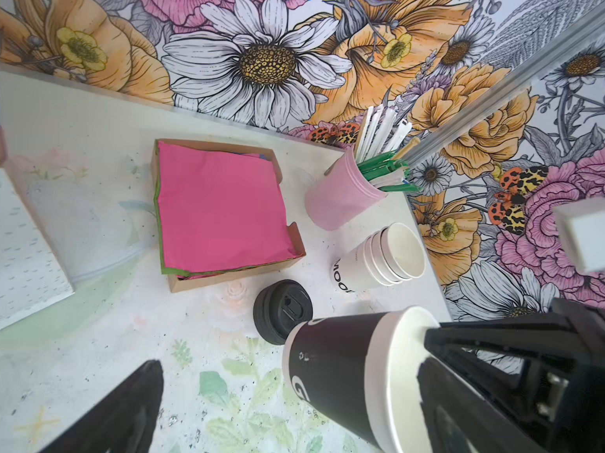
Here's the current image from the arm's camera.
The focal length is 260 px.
The axial distance from the jaws to the box at pixel (177, 285) is 212 millimeters.
The gap from the gripper tips to the black lid at pixel (282, 301) is around 309 millimeters.
To bring the tool in line with the pink napkin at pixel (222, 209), nudge it left.
The z-distance from the camera to the pink napkin is 415 millimeters.
To reach the box at pixel (177, 285), the hand has to go left.
